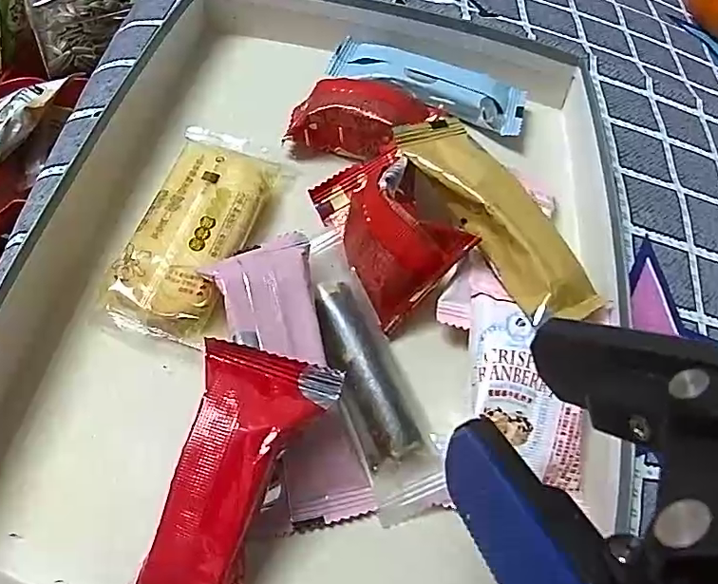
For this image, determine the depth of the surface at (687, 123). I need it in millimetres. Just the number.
314

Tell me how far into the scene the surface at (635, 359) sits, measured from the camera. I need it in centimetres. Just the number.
9.4

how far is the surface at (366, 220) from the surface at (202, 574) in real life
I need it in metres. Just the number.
0.126

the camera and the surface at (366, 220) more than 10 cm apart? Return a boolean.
true

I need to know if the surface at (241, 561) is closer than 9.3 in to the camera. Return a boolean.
true

